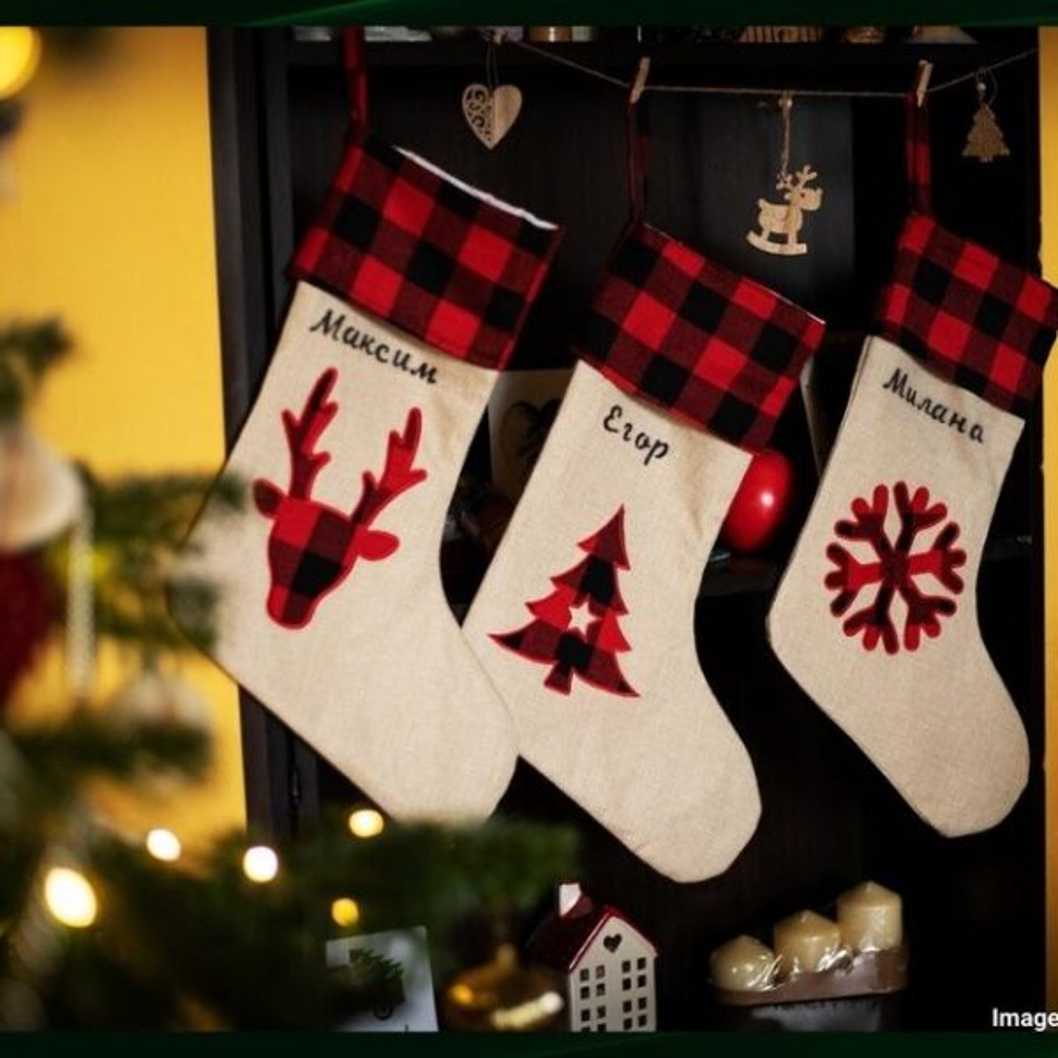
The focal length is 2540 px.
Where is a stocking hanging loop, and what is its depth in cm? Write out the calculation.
Pixel: (637, 143)
Edges: (635, 221), (642, 57)
Size in the image = √((642 − 635)² + (221 − 57)²) = 164 px
Physical size ≈ 10.5 cm
Distance = focal length × physical size ÷ size in the image = 2540 × 10.5 ÷ 164 = 162.6 cm
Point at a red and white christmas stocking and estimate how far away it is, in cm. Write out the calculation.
Pixel: (376, 484)
Edges: (355, 780), (402, 150)
Size in the image = √((402 − 355)² + (780 − 150)²) = 632 px
Physical size ≈ 38.9 cm
Distance = focal length × physical size ÷ size in the image = 2540 × 38.9 ÷ 632 = 156.3 cm
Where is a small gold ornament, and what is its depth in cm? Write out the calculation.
Pixel: (790, 205)
Edges: (780, 253), (792, 97)
Size in the image = √((792 − 780)² + (253 − 97)²) = 156 px
Physical size ≈ 10.7 cm
Distance = focal length × physical size ÷ size in the image = 2540 × 10.7 ÷ 156 = 174.2 cm
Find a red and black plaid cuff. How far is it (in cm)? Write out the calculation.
Pixel: (425, 254)
Edges: (327, 198), (528, 307)
Size in the image = √((528 − 327)² + (307 − 198)²) = 229 px
Physical size ≈ 14.2 cm
Distance = focal length × physical size ÷ size in the image = 2540 × 14.2 ÷ 229 = 157.5 cm
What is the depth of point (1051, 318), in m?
1.747
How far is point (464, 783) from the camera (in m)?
1.589
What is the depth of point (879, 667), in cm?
171.6
